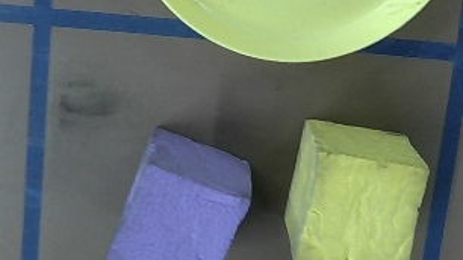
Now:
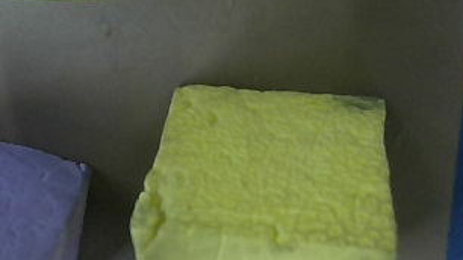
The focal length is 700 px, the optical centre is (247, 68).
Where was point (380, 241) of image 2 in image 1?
[422, 166]
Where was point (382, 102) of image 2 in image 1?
[405, 134]
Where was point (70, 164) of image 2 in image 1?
[240, 160]
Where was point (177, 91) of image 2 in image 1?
[307, 121]
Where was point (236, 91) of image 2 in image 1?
[335, 124]
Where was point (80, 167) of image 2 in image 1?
[246, 162]
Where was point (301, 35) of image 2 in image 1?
[370, 98]
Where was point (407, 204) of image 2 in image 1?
hidden
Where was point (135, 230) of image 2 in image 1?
[316, 156]
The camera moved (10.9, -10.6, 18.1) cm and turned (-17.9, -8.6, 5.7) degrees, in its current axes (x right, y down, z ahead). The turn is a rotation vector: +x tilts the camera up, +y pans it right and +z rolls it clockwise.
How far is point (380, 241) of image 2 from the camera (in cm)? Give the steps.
In image 1: (422, 166)
Lens distortion: small
With the camera's turn undone = (422, 166) rotated by (17.9, 8.6, -5.7) degrees = (540, -80)
Disparity in y = -80 - 241 = -321 px
Pixels from centre = -80 - 68 = -148 px
Depth = (focal length * move down - pixels from centre * move ahead) / disparity = (700 * (-10.6) - (-148) * 18.1) / (-321) = (-7420 - (-2678.8)) / (-321) = -4741.2 / (-321) = 14.8 cm
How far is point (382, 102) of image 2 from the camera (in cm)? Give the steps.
In image 1: (405, 134)
Lens distortion: small
With the camera's turn undone = (405, 134) rotated by (17.9, 8.6, -5.7) degrees = (521, -113)
Disparity in y = -113 - 102 = -215 px
Pixels from centre = -113 - 68 = -181 px
Depth = (focal length * move down - pixels from centre * move ahead) / disparity = (700 * (-10.6) - (-181) * 18.1) / (-215) = (-7420 - (-3276.1)) / (-215) = -4143.9 / (-215) = 19.3 cm
